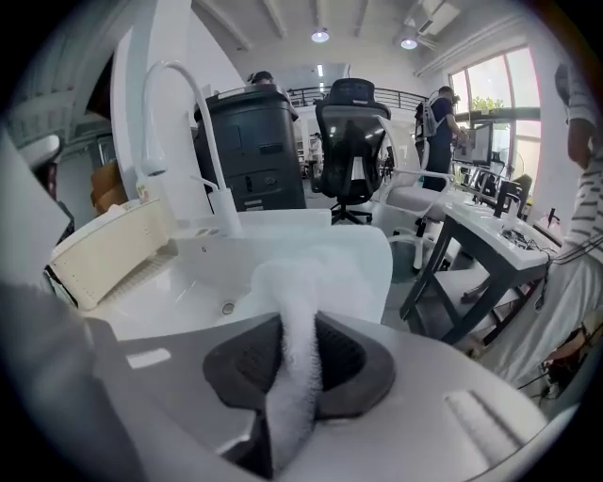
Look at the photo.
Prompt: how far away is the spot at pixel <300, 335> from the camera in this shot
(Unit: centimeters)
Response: 9 centimeters

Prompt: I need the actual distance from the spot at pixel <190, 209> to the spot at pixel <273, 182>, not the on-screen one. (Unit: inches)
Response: 18 inches

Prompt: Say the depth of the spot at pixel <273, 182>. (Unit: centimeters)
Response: 75 centimeters

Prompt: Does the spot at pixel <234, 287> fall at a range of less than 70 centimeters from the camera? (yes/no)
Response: Yes

